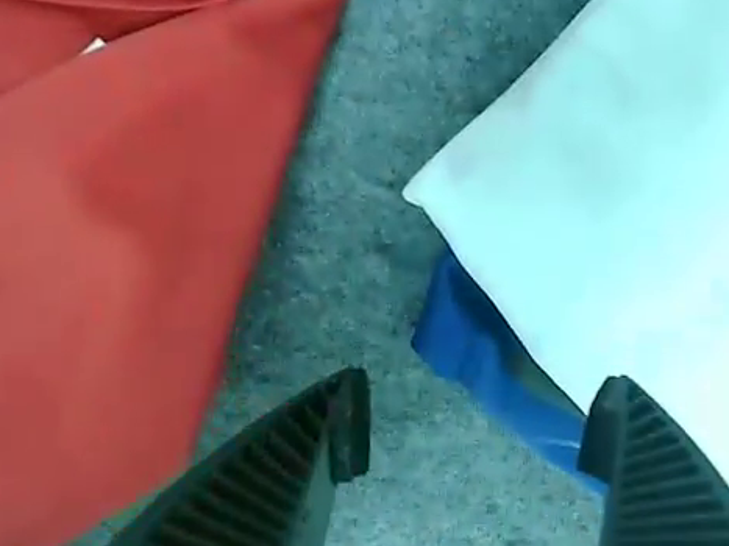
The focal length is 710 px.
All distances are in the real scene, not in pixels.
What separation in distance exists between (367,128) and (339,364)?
0.267ft

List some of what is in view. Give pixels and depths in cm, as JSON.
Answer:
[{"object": "blue garment", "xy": [489, 364], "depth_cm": 22.7}, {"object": "white garment", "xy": [721, 184], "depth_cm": 18.0}]

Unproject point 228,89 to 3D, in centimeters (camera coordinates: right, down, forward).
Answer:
(-4.2, -5.6, 22.0)

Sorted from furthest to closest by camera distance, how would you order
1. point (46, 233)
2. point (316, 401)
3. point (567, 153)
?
point (46, 233)
point (567, 153)
point (316, 401)

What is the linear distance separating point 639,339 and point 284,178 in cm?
11.9

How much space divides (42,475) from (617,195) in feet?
0.67

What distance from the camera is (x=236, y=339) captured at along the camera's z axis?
243 mm

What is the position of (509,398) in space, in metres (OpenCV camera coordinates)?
(0.048, 0.042, 0.232)

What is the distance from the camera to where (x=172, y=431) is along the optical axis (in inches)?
9.65

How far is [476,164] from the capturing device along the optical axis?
7.21 inches

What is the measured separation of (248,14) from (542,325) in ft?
0.41

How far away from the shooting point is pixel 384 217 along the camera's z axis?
0.777 feet

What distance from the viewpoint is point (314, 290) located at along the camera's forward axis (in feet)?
0.79

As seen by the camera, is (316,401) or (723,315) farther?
(723,315)

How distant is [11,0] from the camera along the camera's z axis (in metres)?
0.21

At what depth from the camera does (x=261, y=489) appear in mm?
100

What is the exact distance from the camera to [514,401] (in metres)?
0.23

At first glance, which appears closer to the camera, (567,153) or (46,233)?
(567,153)
